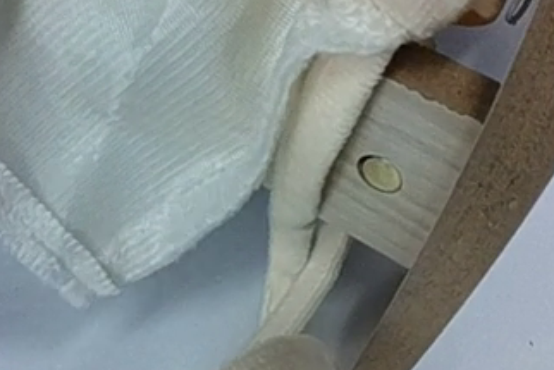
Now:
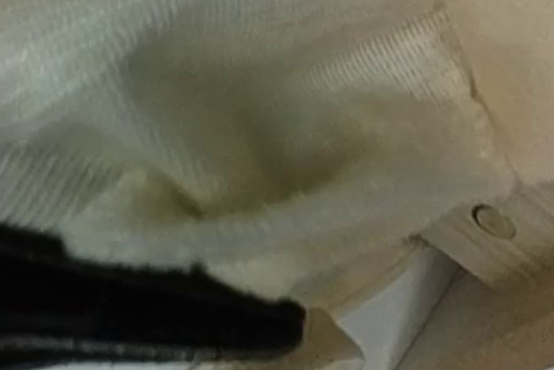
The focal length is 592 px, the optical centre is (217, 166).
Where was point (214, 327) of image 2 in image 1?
moved
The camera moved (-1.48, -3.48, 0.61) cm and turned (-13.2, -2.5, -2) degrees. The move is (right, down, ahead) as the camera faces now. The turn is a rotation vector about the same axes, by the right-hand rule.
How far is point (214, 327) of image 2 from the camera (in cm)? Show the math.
Same point in image 1: it moved, so can't triangulate
Estimated depth ~ 6.8 cm
